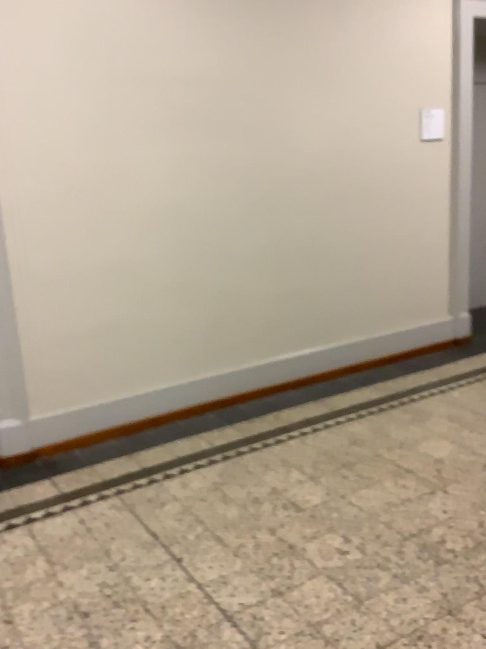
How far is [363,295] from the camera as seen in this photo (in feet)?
15.3

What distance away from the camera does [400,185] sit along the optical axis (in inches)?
184

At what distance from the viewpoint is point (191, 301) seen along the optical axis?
13.1ft

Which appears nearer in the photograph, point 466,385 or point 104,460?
point 104,460

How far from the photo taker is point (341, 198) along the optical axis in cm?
442

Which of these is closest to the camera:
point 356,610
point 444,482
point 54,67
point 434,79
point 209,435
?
point 356,610

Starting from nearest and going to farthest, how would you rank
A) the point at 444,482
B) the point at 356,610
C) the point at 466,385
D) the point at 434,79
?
the point at 356,610, the point at 444,482, the point at 466,385, the point at 434,79

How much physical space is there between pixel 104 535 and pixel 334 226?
8.31 ft

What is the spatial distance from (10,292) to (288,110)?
1980 millimetres

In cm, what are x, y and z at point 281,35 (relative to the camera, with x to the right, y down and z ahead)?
(23, -173, 396)

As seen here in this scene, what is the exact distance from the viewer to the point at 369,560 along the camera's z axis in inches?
98.9

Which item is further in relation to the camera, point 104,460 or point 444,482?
point 104,460

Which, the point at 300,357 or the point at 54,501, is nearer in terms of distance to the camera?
the point at 54,501

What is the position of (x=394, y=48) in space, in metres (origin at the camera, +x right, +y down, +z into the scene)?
(1.01, -1.84, 4.41)

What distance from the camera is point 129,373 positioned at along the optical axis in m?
3.85

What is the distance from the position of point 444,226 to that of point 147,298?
2412 mm

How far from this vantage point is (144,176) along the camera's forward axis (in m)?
3.67

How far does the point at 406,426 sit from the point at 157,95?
2.27 metres

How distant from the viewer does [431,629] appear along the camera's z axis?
2140 millimetres

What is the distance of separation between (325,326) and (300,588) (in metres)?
2.38

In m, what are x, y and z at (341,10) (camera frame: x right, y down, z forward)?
(0.62, -1.97, 4.14)

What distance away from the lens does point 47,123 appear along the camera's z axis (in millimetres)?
3350

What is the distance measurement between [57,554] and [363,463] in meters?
1.47
